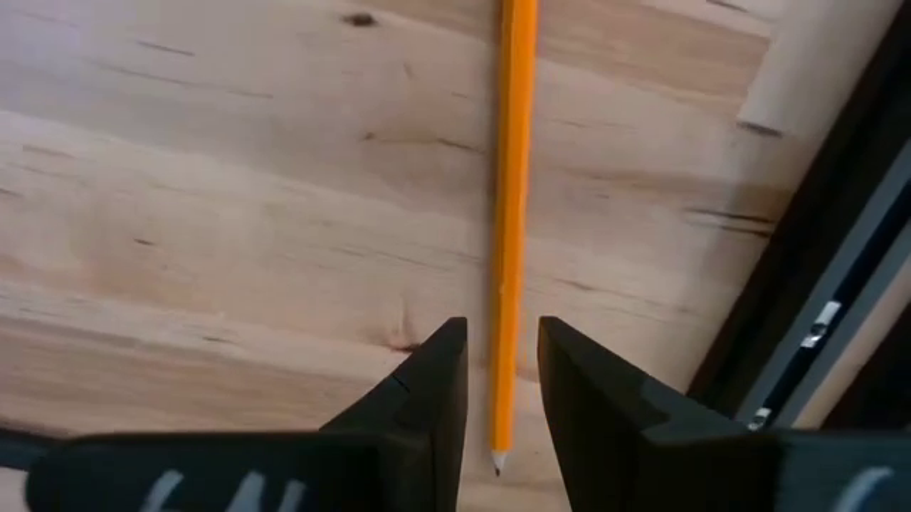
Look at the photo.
If the orange pencil seen at (507, 214) were shoved straight away from the black frame rail seen at (826, 285), which way would it slide in the camera's view, left or right?
left
To wedge a folded napkin into the gap between the orange pencil seen at (507, 214) and the black frame rail seen at (826, 285), which side of the orange pencil seen at (507, 214) should it go against, from the camera's view: left or right?
right
